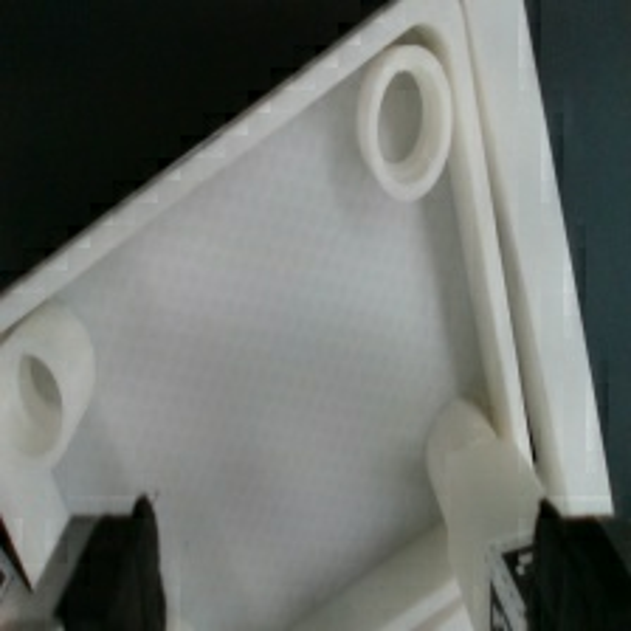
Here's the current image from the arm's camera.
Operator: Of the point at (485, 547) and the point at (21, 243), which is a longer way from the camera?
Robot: The point at (21, 243).
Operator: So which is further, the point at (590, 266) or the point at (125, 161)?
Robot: The point at (590, 266).
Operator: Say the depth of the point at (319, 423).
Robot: ~0.221m.
